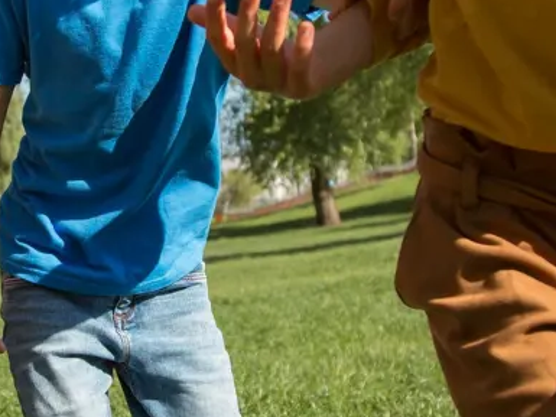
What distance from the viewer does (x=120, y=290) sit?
3.22 metres

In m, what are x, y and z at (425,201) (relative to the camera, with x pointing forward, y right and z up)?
(2.39, 0.25, 0.01)

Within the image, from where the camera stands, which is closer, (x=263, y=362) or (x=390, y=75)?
(x=263, y=362)

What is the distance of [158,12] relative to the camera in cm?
314

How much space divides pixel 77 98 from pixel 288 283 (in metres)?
15.4

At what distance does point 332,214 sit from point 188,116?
39212 mm

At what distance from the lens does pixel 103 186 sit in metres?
3.19

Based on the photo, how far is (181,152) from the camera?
10.8 ft

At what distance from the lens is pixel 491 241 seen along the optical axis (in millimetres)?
2219

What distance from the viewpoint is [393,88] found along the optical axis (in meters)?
34.1

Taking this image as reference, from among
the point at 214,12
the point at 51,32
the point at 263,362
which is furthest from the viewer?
the point at 263,362

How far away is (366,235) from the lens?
3307 cm

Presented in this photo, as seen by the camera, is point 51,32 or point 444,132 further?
point 51,32

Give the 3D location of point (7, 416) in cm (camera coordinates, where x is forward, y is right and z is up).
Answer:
(665, -134, -104)

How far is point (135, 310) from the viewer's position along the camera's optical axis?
3.28 m

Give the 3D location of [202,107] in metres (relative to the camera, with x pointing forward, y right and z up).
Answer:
(3.28, -0.18, 0.25)

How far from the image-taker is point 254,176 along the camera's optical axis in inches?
1510

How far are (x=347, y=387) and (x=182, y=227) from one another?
3.28 metres

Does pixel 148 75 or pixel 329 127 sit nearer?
pixel 148 75

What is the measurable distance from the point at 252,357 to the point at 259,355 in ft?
0.23

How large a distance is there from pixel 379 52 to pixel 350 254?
2289cm

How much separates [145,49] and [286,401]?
3.25m

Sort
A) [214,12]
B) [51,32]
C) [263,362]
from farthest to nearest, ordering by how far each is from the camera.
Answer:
[263,362]
[51,32]
[214,12]
